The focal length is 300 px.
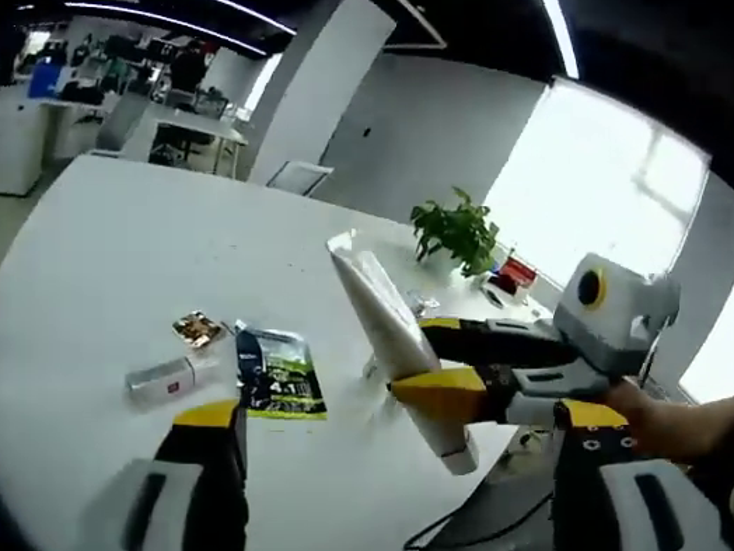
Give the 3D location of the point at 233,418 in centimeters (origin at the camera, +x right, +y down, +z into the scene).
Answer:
(-5.0, 5.2, 9.1)

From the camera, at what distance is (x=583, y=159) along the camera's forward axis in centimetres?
190.2

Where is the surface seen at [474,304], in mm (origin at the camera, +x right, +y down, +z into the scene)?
(398, 111, 1049)

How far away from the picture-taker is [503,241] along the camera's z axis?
2457 millimetres

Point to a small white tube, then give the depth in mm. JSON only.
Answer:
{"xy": [160, 380], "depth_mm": 242}

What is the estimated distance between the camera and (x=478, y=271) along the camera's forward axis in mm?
1148

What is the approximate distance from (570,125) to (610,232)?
1.048 m

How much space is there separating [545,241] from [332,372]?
2.402 meters

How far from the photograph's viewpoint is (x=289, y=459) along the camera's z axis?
0.270 m

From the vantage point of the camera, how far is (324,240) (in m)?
0.910

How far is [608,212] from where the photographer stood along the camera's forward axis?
1.785m

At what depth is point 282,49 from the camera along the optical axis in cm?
445.3

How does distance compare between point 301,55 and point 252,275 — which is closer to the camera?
point 252,275

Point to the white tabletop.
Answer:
(73, 274)

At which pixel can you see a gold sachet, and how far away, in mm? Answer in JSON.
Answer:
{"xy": [201, 330], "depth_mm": 368}

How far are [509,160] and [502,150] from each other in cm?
12.3

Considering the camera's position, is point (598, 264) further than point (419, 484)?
No

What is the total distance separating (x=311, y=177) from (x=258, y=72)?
5.658 metres

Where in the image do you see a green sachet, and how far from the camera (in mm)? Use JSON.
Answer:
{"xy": [279, 375], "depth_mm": 370}

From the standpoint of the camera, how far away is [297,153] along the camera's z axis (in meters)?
2.904

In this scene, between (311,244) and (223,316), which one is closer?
(223,316)
